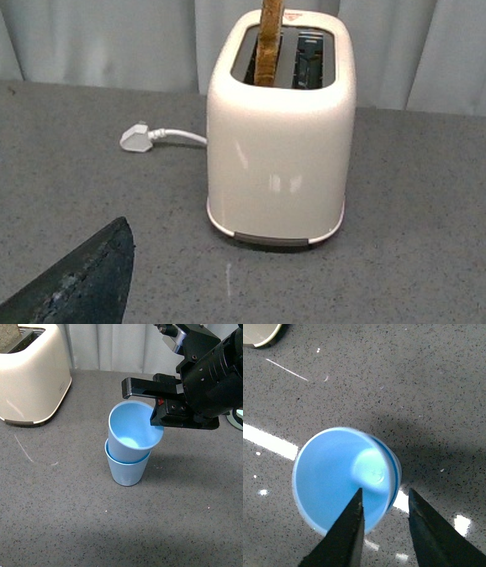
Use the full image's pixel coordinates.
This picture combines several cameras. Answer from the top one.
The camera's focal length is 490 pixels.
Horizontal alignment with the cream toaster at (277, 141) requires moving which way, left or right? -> Left.
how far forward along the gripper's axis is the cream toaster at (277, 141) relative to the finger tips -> About 0.273 m.
